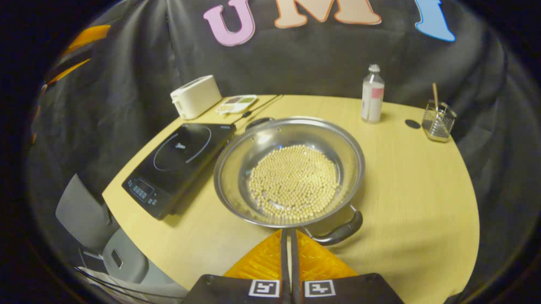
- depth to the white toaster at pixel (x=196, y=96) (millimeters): 666
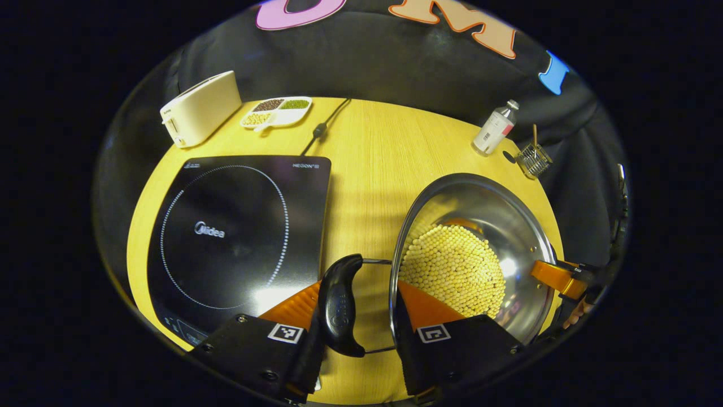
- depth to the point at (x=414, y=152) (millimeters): 312
